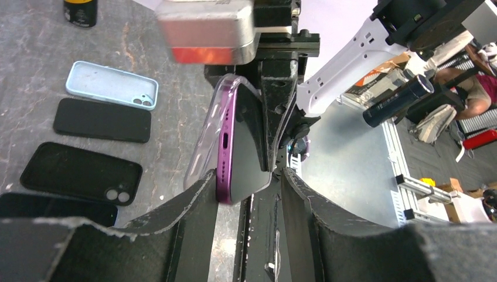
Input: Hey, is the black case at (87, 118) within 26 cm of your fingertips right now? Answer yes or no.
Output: no
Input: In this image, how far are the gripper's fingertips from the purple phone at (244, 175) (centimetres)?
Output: 0.9 cm
